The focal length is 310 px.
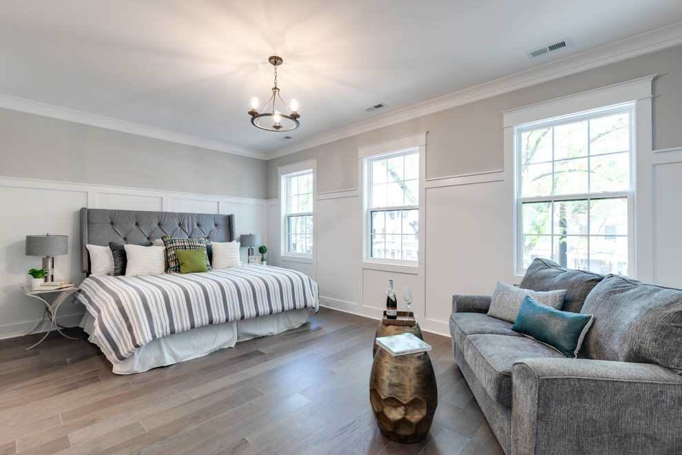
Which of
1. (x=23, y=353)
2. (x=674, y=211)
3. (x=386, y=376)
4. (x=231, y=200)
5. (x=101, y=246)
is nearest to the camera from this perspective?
(x=386, y=376)

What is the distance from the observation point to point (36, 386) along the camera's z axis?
2.36 m

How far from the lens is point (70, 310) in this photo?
12.7 ft

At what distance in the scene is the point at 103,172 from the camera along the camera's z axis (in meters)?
4.13

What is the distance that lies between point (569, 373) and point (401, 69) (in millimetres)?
2705

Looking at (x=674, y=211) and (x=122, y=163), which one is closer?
(x=674, y=211)

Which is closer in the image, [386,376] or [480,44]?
[386,376]

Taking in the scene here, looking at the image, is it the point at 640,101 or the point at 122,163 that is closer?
the point at 640,101

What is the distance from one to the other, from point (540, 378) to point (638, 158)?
226 cm

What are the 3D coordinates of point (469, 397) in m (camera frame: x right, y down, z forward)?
(0.91, 1.20, 2.20)

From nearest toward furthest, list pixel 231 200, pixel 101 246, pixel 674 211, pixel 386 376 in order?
pixel 386 376, pixel 674 211, pixel 101 246, pixel 231 200

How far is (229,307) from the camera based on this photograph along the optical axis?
3.14m

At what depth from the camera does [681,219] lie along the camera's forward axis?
2309 mm

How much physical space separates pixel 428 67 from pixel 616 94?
154cm

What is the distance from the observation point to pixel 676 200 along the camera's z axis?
7.64ft

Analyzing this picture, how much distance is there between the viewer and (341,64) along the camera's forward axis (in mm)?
2852

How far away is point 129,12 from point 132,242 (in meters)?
2.95

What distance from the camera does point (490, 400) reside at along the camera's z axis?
5.75 ft

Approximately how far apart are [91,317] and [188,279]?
4.03 feet

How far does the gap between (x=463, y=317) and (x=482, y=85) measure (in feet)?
7.81

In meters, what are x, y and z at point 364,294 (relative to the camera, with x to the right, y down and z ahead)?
(0.33, 0.94, 4.37)

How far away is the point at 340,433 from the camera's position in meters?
1.82

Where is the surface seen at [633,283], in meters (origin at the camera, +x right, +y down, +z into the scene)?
(1.62, 0.31, 1.72)
